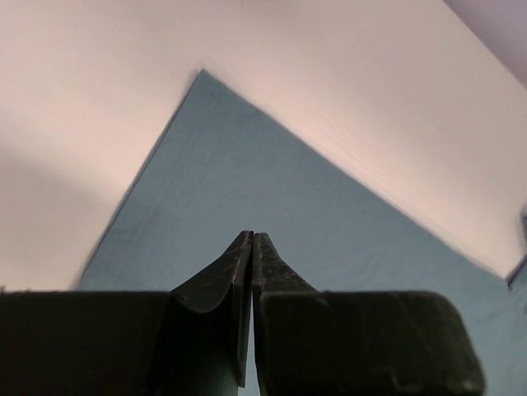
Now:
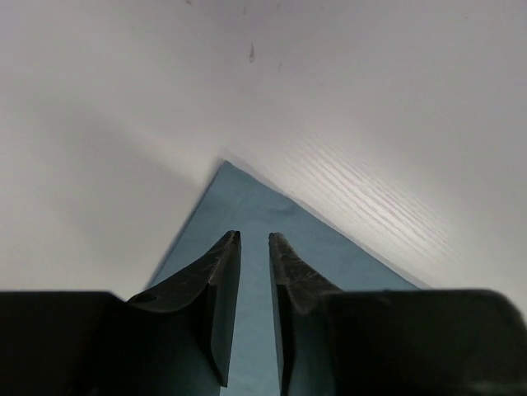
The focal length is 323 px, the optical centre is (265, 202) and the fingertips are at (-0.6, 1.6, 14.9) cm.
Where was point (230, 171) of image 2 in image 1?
[206, 80]
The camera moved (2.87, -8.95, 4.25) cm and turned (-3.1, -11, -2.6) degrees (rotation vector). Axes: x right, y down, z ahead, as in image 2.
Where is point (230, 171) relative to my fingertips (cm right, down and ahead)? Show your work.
Match in image 1: (206, 80)
Lens distortion: small
Without the rotation = (206, 80) rotated by (3.1, 11, 2.6) degrees = (274, 60)
Parallax in y = 60 − 171 = -111 px
Pixels from centre = 60 − 202 = -142 px
Depth = (focal length × move down − pixels from centre × move ahead) / parallax = (323 × (-8.95) − (-142) × 4.25) / (-111) = (-2890.85 − (-603.5)) / (-111) = -2287.35 / (-111) = 20.6 cm
Right of the camera = (x − centre x) × depth / focal length = (230 − 265) × 20.6 / 323 = -2.2 cm
Down from the camera = (y − centre y) × depth / focal length = (171 − 202) × 20.6 / 323 = -2.0 cm
From the fingertips = (right, down, depth) − fingertips = (-2.2, -2.0, 20.6) − (-0.6, 1.6, 14.9) = (-1.6, -3.6, 5.7) cm
Between the fingers? no
